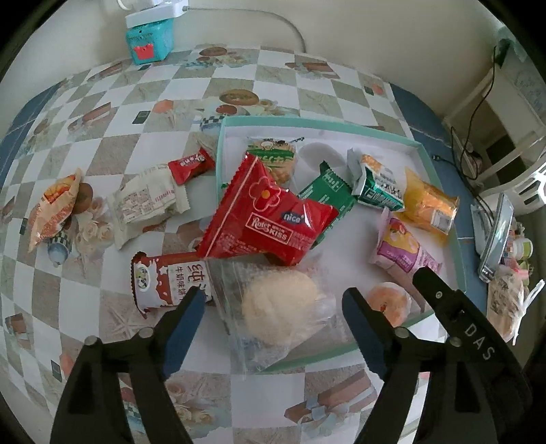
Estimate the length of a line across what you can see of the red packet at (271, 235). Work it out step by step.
Real size: about 6.3 cm
Opposite edges: (221, 202), (303, 256)
Size in pixels = sqrt((303 - 221)^2 + (256 - 202)^2) = 98 px
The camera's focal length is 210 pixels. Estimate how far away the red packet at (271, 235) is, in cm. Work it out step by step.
Depth = focal length * real size / size in pixels = 210 * 6.3 / 98 = 13.5 cm
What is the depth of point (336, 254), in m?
0.196
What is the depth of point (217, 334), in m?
0.160
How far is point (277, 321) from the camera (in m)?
0.129
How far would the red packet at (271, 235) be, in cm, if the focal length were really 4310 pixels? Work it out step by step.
Depth = focal length * real size / size in pixels = 4310 * 6.3 / 98 = 277.1 cm
